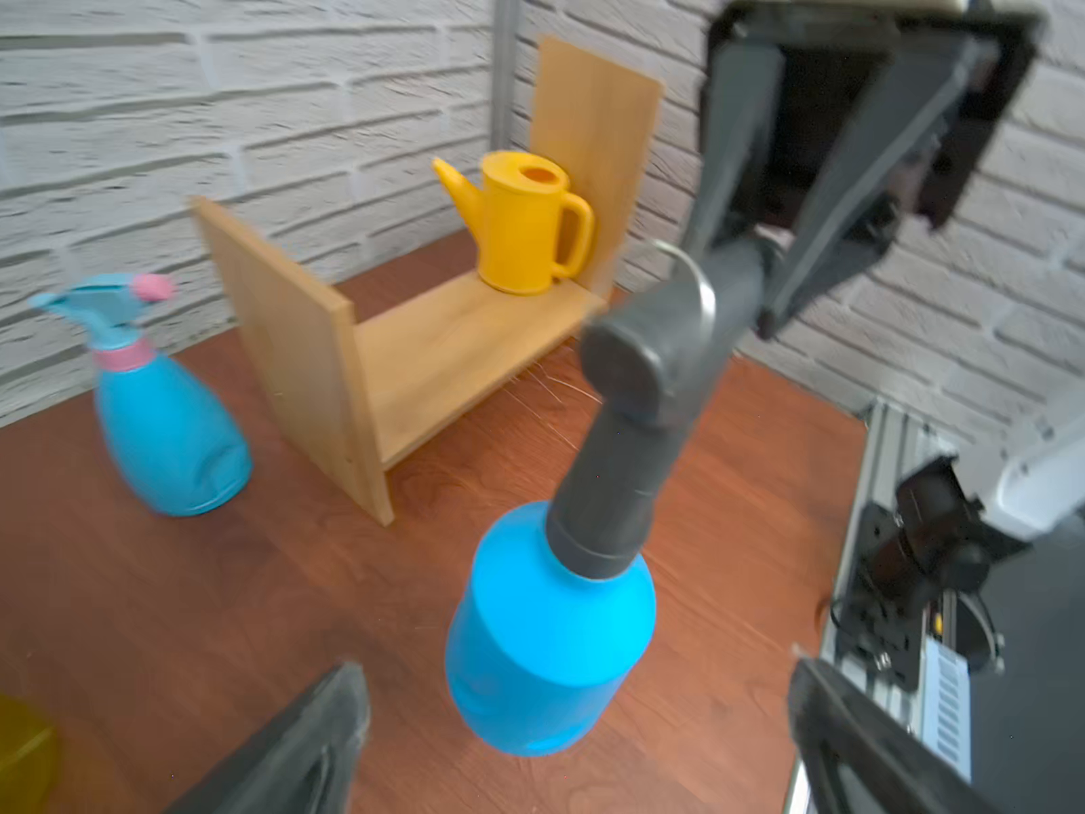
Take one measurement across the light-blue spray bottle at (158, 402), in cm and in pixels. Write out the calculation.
True size ≈ 18.9 cm
Endpoints: (91, 277), (214, 507)
Size in the image = √((214 − 91)² + (507 − 277)²) = 261 px
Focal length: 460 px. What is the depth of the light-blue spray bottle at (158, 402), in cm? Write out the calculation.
Depth = focal length × true size ÷ size in the image = 460 × 18.9 ÷ 261 = 33.3 cm
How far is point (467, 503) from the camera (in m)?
0.454
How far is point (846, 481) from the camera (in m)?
0.578
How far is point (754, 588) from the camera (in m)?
0.456
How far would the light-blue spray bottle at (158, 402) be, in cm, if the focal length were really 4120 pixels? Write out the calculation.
Depth = focal length × true size ÷ size in the image = 4120 × 18.9 ÷ 261 = 298.3 cm
